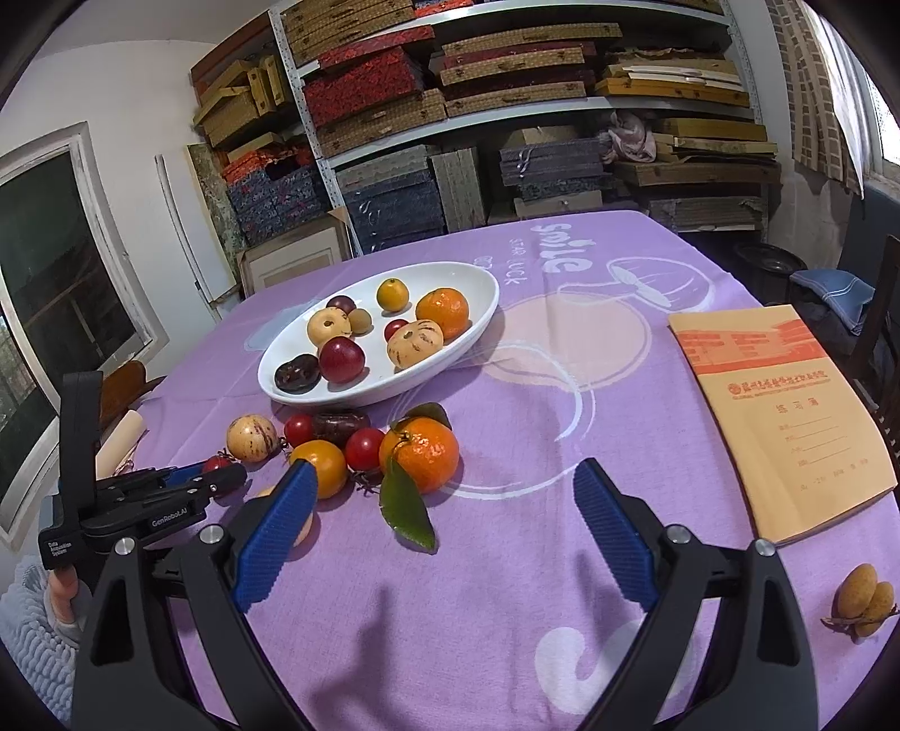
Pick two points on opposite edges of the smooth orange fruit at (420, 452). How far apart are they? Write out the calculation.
Real size ~ 4.4 cm
Opposite edges: (386, 433), (454, 471)
Size in the image = sqrt((454 - 386)**2 + (471 - 433)**2) = 78 px
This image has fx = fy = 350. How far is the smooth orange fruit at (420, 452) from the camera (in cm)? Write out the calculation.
Distance = focal length * real size / size in the image = 350 * 4.4 / 78 = 19.7 cm
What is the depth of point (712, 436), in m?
0.17
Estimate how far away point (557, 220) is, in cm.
59.7
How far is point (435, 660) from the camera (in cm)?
11.6
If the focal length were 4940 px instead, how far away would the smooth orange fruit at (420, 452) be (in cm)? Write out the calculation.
Distance = focal length * real size / size in the image = 4940 * 4.4 / 78 = 278.7 cm
